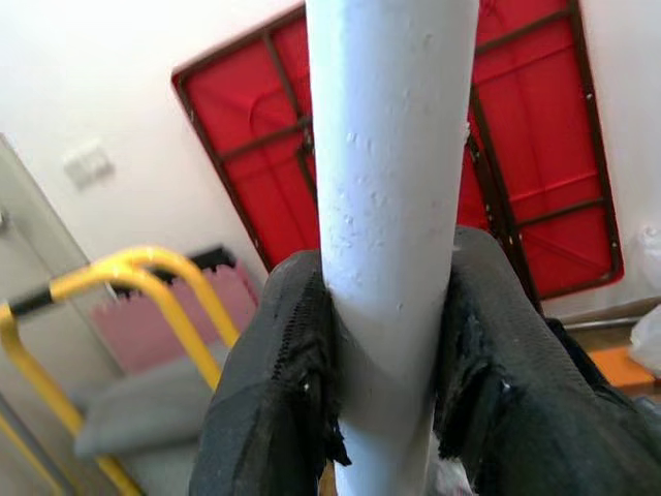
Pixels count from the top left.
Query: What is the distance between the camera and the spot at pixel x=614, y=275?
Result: about 38.3 inches
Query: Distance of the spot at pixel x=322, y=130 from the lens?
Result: about 2.4 inches
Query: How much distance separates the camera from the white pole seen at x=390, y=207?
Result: about 2.4 inches
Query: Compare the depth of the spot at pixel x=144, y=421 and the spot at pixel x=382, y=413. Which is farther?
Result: the spot at pixel x=144, y=421
